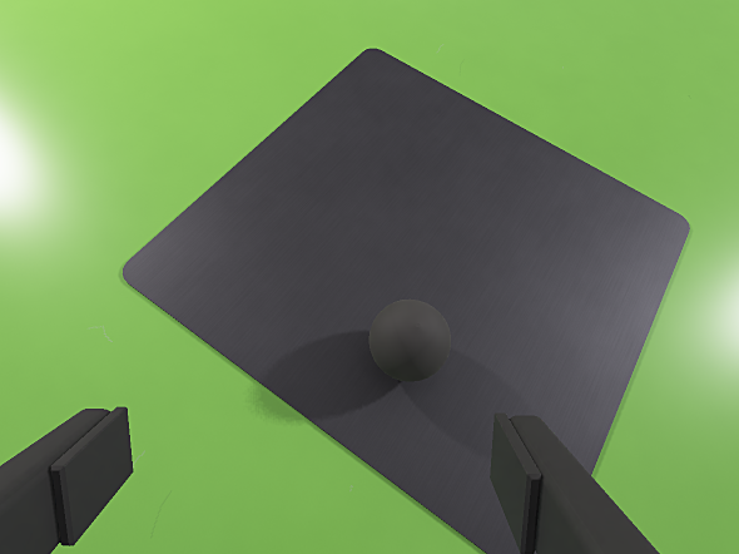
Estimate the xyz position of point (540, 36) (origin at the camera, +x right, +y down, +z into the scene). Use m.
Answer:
(0.154, -0.216, 0.427)

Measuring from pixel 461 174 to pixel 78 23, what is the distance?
324 mm

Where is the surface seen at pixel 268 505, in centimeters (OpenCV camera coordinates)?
(-5.0, 11.2, 23.2)

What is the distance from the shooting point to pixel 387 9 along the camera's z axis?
421mm

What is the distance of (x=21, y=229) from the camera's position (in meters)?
0.284

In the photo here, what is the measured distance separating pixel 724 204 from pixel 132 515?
17.18 inches

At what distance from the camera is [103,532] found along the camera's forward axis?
22.0cm

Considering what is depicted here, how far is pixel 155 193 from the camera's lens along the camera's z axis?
306 mm

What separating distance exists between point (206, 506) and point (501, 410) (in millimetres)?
162

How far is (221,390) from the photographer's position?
255mm

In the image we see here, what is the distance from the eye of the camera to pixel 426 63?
1.292ft

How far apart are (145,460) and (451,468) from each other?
0.511ft

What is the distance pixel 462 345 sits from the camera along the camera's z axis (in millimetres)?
281

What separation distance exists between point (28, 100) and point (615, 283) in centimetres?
42.3

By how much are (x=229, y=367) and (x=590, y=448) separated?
0.204 meters

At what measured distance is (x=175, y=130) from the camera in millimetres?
332

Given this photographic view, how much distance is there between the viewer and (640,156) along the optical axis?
14.65 inches

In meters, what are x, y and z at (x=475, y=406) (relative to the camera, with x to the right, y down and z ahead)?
(0.059, 0.072, 0.265)
